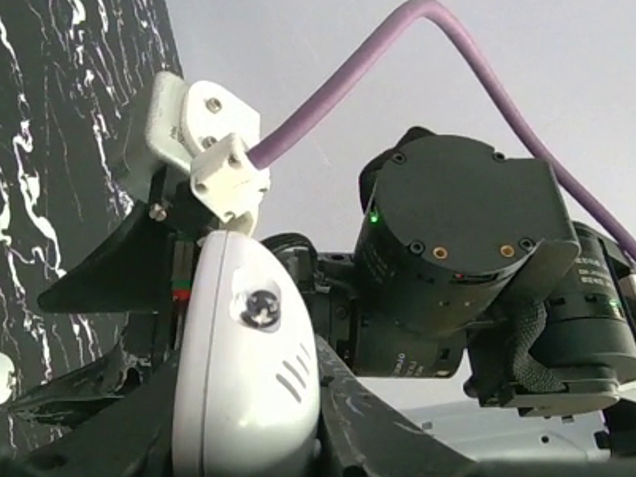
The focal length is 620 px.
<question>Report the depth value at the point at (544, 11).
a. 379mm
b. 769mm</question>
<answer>b. 769mm</answer>
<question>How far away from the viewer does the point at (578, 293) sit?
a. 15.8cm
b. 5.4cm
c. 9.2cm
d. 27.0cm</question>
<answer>d. 27.0cm</answer>
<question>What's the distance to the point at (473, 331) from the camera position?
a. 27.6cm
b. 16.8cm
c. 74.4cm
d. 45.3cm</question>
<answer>a. 27.6cm</answer>
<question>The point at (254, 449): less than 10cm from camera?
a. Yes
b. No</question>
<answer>a. Yes</answer>
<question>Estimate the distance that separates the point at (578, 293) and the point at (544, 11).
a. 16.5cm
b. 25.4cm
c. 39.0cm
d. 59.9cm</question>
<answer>d. 59.9cm</answer>
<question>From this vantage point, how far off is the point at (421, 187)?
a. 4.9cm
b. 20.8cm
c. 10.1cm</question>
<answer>b. 20.8cm</answer>
